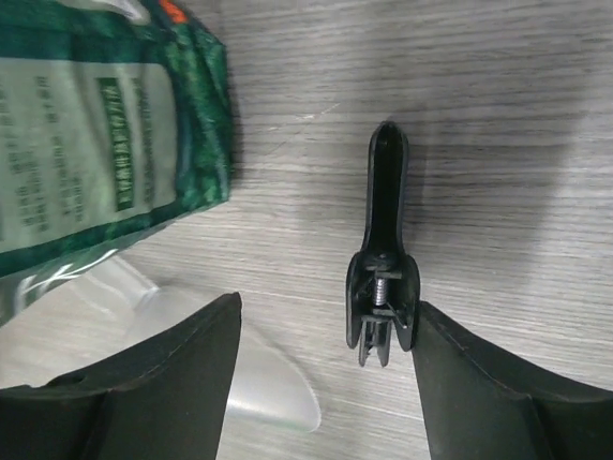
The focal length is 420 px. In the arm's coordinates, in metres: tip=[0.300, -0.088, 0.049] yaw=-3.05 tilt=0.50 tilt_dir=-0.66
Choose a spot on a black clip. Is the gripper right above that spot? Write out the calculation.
Black clip: at (384, 279)
Going straight down, the gripper lands at: (356, 259)
Gap right in the image ≈ 0.019 m
Gap up in the image ≈ 0.011 m (measured in the arm's xy plane; from this camera angle, the point appears below the landing spot)
Image right, in the arm's axes = (cos(yaw), sin(yaw)) = (cos(-3.05), sin(-3.05)) = (-0.996, -0.091)
Image up, in the arm's axes = (-sin(yaw), cos(yaw)) = (0.091, -0.996)
Move = gap right × image right + gap up × image up = 0.019 × (-0.996, -0.091) + 0.011 × (0.091, -0.996) = (-0.018, -0.013) m
Target = tip + move = (0.300, -0.088) + (-0.018, -0.013) = (0.282, -0.101) m
Length of the move = √((-0.018)² + (-0.013)²) = 0.022 m
Lined up (within 0.02 m)? 0.022 ≥ 0.02, so no
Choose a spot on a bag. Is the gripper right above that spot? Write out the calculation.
Bag: at (109, 118)
Going straight down, the gripper lands at: (356, 259)
Gap right in the image ≈ -0.057 m
Gap up in the image ≈ 0.065 m
Image right, in the arm's axes = (cos(yaw), sin(yaw)) = (cos(-3.05), sin(-3.05)) = (-0.996, -0.091)
Image up, in the arm's axes = (-sin(yaw), cos(yaw)) = (0.091, -0.996)
Move = gap right × image right + gap up × image up = -0.057 × (-0.996, -0.091) + 0.065 × (0.091, -0.996) = (0.063, -0.060) m
Target = tip + move = (0.300, -0.088) + (0.063, -0.060) = (0.363, -0.148) m
Length of the move = √(0.063² + (-0.060)²) = 0.087 m
Lined up (within 0.02 m)? 0.087 ≥ 0.02, so no
